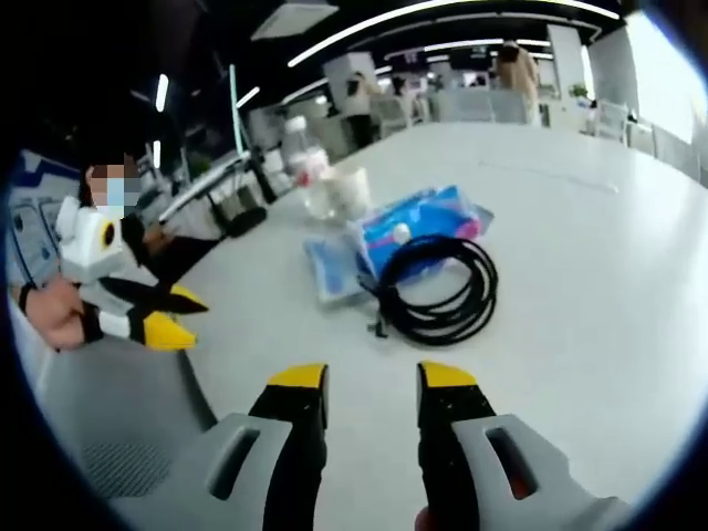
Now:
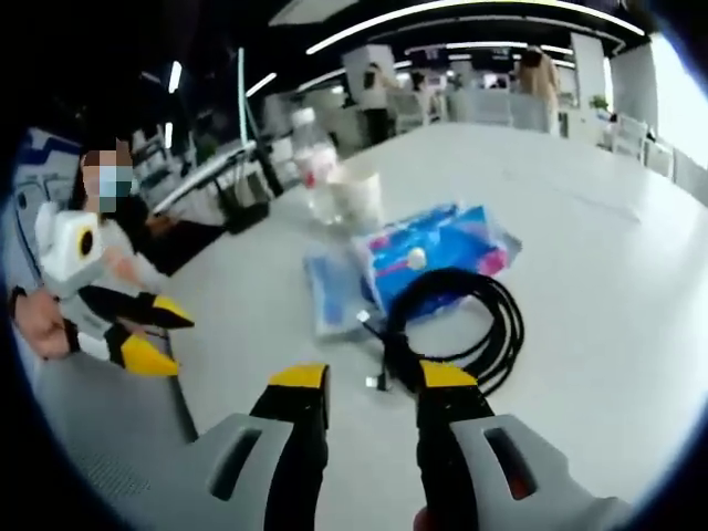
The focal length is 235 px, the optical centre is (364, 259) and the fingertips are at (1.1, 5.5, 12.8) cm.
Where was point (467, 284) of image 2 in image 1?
[447, 249]
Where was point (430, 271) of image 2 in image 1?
[414, 240]
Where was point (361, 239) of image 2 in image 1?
[353, 223]
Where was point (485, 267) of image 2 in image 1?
[462, 233]
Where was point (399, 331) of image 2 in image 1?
[391, 285]
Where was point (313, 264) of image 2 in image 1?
[314, 248]
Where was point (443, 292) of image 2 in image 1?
[426, 257]
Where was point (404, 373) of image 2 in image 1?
[397, 322]
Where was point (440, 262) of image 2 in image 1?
[422, 233]
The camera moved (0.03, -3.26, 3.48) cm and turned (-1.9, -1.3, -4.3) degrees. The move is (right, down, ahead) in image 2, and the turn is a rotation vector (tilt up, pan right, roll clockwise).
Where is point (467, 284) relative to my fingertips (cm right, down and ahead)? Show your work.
In image 1: (447, 249)
Lens distortion: too large to triangulate
Depth ≈ 17.9 cm
Right of the camera ≈ 8.4 cm
Down from the camera ≈ 2.1 cm
From the fingertips = (right, down, depth) − fingertips = (8.4, 2.1, 17.9) − (1.1, 5.5, 12.8) = (7.3, -3.4, 5.1) cm
Would closing now pinch that exact spot? no
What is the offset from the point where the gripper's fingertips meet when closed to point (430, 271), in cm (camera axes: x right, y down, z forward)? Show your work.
In image 1: (414, 240)
Lens distortion: small
Without the rotation = (414, 240) rotated by (1.9, 1.3, 4.3) degrees = (421, 236)
Disparity in y = 236 − 271 = -35 px
Pixels from centre = 236 − 259 = -23 px
Depth = (focal length × move down − pixels from centre × move ahead) ÷ disparity = (235 × (-3.26) − (-23) × 3.48) ÷ (-35) = (-766.1 − (-80.04)) ÷ (-35) = -686.06 ÷ (-35) = 19.6 cm
Right of the camera ≈ 5.7 cm
Down from the camera ≈ 1.0 cm
From the fingertips = (right, down, depth) − fingertips = (5.7, 1.0, 19.6) − (1.1, 5.5, 12.8) = (4.6, -4.5, 6.8) cm
Would closing now pinch that exact spot? no
